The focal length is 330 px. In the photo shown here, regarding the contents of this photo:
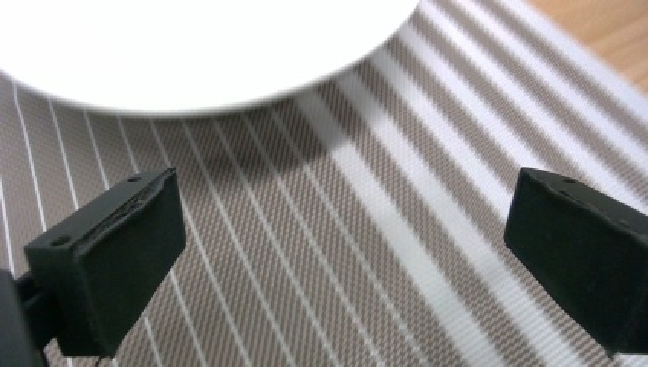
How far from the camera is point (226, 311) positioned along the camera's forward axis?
0.380ft

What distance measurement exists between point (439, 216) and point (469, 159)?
3.1 cm

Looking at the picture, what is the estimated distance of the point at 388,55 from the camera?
6.68 inches

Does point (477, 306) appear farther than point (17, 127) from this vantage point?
No

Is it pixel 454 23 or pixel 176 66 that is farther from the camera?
pixel 454 23

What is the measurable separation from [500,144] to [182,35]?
0.161 meters

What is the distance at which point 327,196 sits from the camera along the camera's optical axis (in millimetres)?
135

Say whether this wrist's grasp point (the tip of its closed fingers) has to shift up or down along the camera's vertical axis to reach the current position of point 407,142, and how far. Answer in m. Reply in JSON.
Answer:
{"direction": "up", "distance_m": 0.025}

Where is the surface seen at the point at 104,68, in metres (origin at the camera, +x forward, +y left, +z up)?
(0.126, 0.084, 0.044)

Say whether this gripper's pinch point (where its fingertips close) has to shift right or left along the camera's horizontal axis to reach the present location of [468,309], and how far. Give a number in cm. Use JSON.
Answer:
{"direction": "right", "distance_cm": 4.1}

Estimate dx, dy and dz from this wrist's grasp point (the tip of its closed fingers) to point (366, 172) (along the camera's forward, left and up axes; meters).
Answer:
(0.027, -0.008, 0.012)

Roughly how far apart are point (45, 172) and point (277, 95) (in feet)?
0.355

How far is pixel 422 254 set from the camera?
0.410 feet

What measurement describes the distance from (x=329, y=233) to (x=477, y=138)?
80mm

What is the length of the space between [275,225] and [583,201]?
3.77 inches

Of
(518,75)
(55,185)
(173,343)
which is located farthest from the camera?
(518,75)

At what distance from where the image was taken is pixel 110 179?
13.8cm

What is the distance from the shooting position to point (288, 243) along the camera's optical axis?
0.414 ft

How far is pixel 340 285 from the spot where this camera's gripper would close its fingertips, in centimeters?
3.0

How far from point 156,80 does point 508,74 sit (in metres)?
0.162

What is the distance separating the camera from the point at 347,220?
0.131m

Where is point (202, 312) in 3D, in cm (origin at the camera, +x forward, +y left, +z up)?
(11.5, 4.2, -4.5)

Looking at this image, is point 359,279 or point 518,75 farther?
point 518,75

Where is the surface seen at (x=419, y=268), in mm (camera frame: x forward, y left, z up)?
(123, -35, -31)

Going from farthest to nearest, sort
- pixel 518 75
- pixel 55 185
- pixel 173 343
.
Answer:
1. pixel 518 75
2. pixel 55 185
3. pixel 173 343

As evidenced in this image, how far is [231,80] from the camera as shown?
0.147 m

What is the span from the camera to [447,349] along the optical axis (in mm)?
111
